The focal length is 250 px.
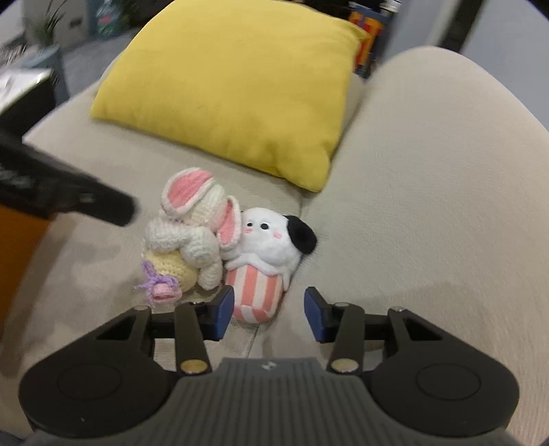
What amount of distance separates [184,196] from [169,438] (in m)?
0.19

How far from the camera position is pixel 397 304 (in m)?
0.12

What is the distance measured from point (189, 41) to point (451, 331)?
1.461ft

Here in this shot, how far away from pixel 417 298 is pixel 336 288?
6.6 centimetres

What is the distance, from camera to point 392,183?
0.18 meters

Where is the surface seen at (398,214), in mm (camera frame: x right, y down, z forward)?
(86, -11, 156)

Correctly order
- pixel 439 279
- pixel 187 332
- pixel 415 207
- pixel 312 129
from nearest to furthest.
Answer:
pixel 187 332, pixel 439 279, pixel 415 207, pixel 312 129

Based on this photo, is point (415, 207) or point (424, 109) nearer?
point (415, 207)

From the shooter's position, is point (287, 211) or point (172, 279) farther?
point (287, 211)

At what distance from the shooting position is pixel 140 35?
315mm

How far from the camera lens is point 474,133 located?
0.13 m

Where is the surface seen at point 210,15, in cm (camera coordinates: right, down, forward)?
(-10.0, -36.0, 30.8)

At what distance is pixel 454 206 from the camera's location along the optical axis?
0.389 feet

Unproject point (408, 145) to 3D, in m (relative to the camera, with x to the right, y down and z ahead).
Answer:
(0.119, -0.074, 0.191)

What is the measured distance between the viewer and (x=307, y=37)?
1.002 feet

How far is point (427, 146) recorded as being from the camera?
6.60 inches

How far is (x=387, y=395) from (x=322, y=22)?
494 mm

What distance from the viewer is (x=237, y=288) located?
0.691 feet

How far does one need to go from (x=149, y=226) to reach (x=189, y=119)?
0.615ft

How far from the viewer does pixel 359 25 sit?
1.48 m

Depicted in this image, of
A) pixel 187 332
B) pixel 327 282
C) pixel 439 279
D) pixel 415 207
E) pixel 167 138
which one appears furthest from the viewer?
pixel 167 138

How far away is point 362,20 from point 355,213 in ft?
7.11

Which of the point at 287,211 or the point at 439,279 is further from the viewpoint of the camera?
the point at 287,211
